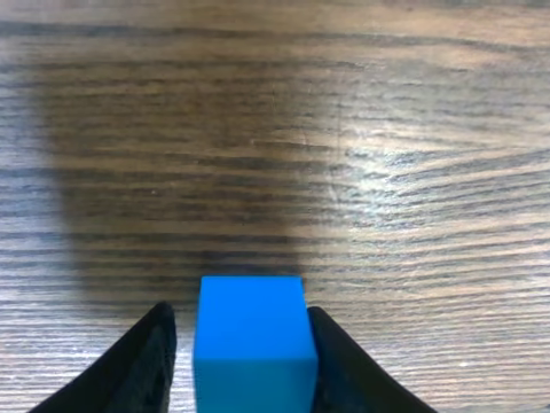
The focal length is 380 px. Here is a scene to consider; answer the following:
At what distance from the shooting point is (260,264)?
0.314 feet

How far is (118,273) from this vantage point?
3.64 inches

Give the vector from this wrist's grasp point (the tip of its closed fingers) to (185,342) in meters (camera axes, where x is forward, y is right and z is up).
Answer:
(0.006, -0.016, -0.007)

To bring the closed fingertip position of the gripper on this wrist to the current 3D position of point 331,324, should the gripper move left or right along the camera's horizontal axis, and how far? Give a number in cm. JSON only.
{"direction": "right", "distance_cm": 2.2}

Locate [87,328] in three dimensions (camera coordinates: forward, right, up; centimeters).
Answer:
(10.0, -5.3, -3.4)

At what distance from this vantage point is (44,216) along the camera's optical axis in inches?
3.28

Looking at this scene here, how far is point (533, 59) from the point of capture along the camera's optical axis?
0.267 feet

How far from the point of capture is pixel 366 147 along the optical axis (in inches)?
3.35

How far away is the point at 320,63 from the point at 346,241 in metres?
0.043

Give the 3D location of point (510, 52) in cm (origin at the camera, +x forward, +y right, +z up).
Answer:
(8.0, 4.7, 3.1)

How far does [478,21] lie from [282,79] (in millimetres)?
39

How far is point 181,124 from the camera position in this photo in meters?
0.078

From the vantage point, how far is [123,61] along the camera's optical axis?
7.1 centimetres

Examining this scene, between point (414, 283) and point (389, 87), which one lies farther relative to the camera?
point (414, 283)

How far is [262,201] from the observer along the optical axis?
8.8 cm

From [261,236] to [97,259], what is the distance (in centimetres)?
4.2

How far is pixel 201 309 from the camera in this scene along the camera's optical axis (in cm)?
8.4

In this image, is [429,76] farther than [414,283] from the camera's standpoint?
No

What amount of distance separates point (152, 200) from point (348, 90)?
4.9 cm

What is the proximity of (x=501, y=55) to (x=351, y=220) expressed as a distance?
0.148 feet

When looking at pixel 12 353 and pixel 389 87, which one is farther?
pixel 12 353

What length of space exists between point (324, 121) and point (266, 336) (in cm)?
4.7

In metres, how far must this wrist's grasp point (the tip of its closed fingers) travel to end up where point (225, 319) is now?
0.018

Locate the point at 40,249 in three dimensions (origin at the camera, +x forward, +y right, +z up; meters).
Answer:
(0.087, -0.058, -0.011)

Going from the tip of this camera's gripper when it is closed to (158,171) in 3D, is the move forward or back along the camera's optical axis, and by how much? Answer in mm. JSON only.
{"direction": "back", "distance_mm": 17}
